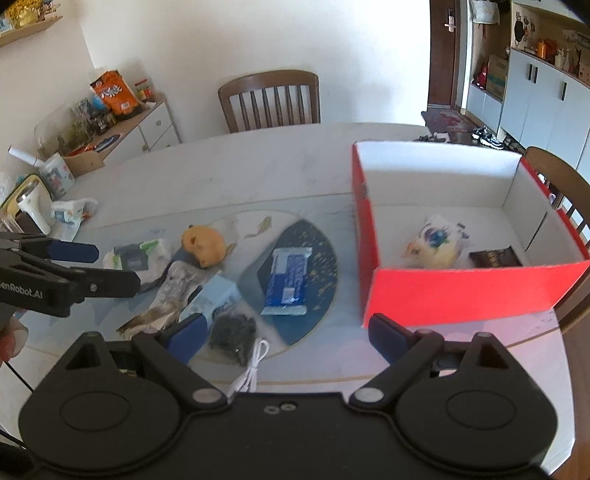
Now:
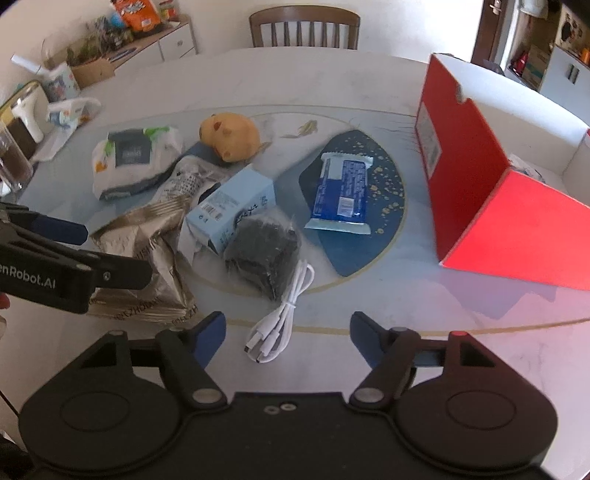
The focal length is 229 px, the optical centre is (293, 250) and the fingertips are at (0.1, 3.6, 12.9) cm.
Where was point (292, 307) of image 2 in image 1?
[255, 369]
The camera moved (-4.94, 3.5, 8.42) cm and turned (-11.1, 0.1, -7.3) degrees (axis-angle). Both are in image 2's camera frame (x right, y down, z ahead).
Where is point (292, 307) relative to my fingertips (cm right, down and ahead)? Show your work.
Match in image 1: (255, 369)
Lens distortion: too large to triangulate
Depth by eye ≈ 14.2 cm
Right of the camera = (x − centre x) × depth ÷ focal length = (292 − 293) × 14.2 ÷ 229 = -0.1 cm
Down from the camera = (y − centre y) × depth ÷ focal length = (307 − 250) × 14.2 ÷ 229 = 3.5 cm
Offset = (right, down, depth) − fingertips = (-0.1, 3.5, 14.2) − (0.1, 3.6, 12.9) = (-0.2, -0.1, 1.3) cm
Between the fingers? maybe
